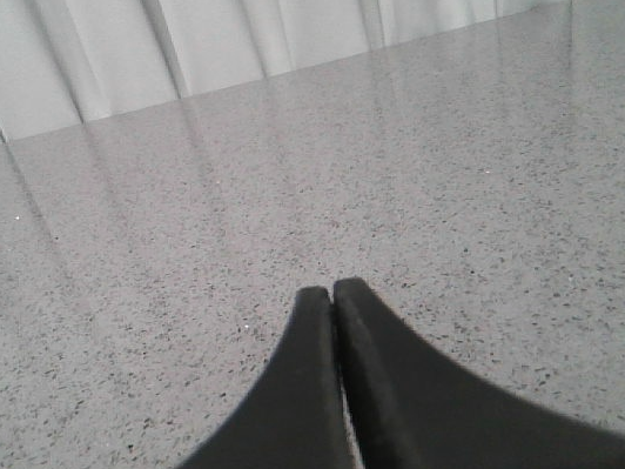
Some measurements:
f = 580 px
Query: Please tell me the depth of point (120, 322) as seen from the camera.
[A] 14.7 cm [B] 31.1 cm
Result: [B]
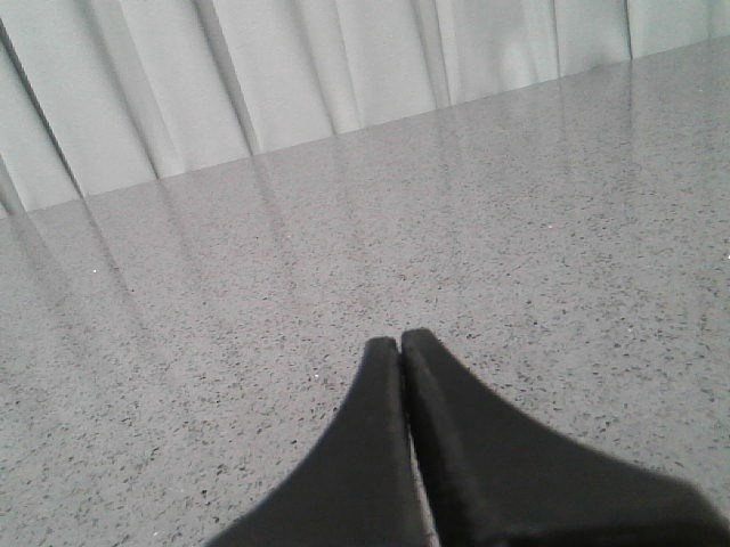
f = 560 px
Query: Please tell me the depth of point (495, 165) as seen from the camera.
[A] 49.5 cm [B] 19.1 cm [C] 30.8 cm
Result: [A]
